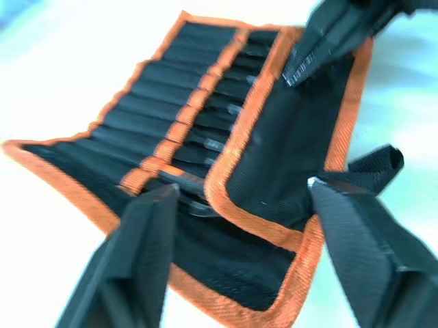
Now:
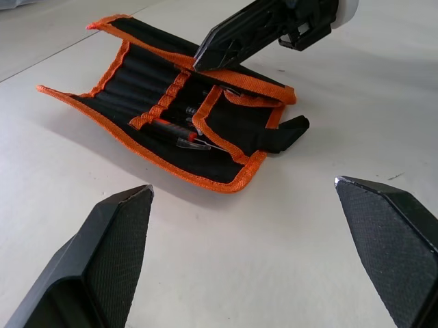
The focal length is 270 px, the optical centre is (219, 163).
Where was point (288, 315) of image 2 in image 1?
out of view
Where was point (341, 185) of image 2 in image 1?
on the gripper
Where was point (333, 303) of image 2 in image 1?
out of view
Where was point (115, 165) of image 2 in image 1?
hidden
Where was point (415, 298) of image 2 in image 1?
on the gripper
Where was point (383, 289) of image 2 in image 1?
on the gripper
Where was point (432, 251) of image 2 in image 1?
on the gripper
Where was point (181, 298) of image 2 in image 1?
out of view
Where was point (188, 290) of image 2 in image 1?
out of view
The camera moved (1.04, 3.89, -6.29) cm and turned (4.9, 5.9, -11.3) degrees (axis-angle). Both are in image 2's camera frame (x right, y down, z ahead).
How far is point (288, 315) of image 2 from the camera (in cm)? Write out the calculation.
In image 1: out of view, so can't triangulate
Depth ≈ 13.3 cm
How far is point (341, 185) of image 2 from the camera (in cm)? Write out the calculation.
In image 1: it moves with the camera, so can't triangulate
Depth ≈ 9.7 cm
